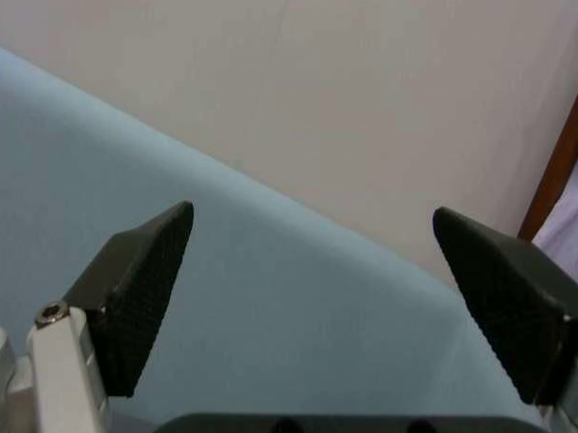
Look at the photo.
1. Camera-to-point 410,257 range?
It's roughly 807 millimeters from the lens.
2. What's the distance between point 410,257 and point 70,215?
approx 766 millimeters
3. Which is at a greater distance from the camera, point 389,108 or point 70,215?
Point 389,108 lies farther out.
